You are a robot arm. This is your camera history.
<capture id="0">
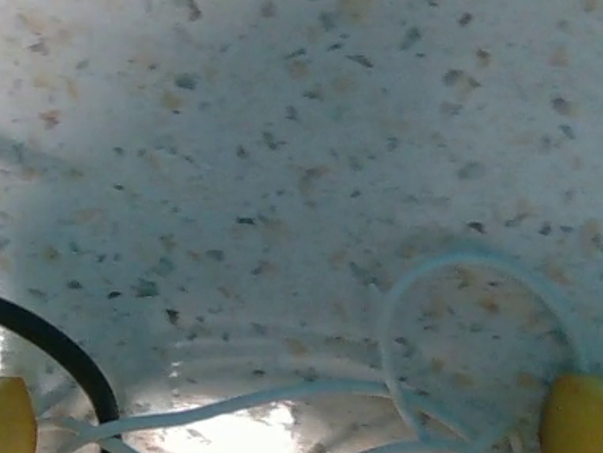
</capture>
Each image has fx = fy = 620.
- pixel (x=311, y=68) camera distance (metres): 0.085
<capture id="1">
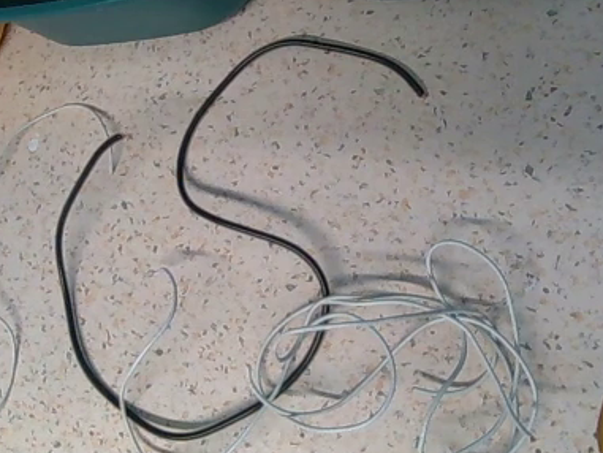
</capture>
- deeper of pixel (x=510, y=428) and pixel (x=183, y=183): pixel (x=183, y=183)
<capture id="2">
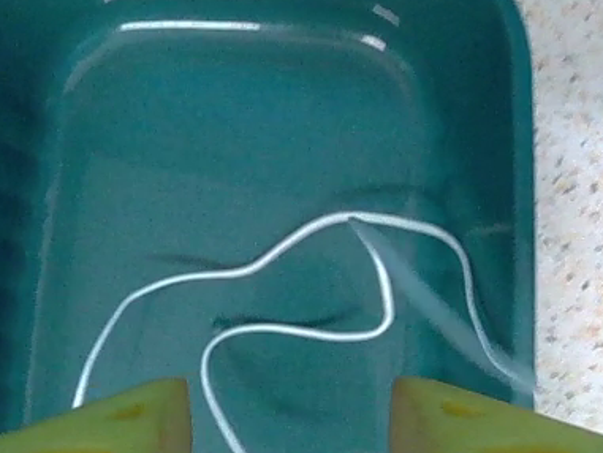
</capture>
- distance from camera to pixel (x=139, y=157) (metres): 0.216
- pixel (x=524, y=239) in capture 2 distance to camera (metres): 0.152
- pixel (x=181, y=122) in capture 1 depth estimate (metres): 0.304
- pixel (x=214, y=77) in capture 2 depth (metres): 0.219
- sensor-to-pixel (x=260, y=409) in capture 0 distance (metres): 0.098
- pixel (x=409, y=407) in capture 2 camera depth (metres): 0.083
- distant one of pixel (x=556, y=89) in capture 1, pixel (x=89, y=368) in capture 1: pixel (x=89, y=368) in capture 1
